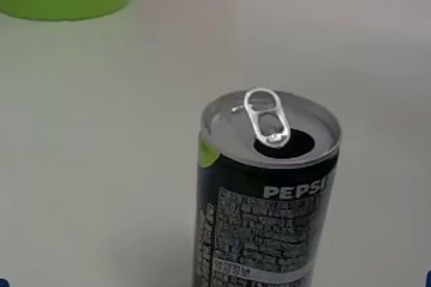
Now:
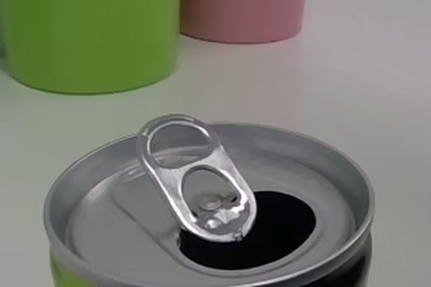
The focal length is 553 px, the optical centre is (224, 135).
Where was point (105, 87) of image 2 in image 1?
[72, 15]
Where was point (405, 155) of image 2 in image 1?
[302, 62]
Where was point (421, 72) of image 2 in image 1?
[329, 5]
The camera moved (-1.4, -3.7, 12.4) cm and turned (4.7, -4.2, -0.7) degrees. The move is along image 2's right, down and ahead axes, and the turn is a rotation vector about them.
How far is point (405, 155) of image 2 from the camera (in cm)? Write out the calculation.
In image 1: (302, 62)
Lens distortion: small
Without the rotation = (302, 62) rotated by (-4.7, 4.2, 0.7) degrees = (344, 108)
Shift in x = 344 - 405 = -61 px
Pixels from centre = 344 - 224 = 120 px
Depth = (focal length * move right - pixels from centre * move ahead) / shift = (553 * (-1.4) - 120 * 12.4) / (-61) = (-774.2 - 1488) / (-61) = -2262.2 / (-61) = 37.1 cm
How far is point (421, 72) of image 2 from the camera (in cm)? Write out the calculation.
In image 1: (329, 5)
Lens distortion: small
Without the rotation = (329, 5) rotated by (-4.7, 4.2, 0.7) degrees = (371, 52)
Shift in x = 371 - 421 = -50 px
Pixels from centre = 371 - 224 = 147 px
Depth = (focal length * move right - pixels from centre * move ahead) / shift = (553 * (-1.4) - 147 * 12.4) / (-50) = (-774.2 - 1822.8) / (-50) = -2597 / (-50) = 51.9 cm
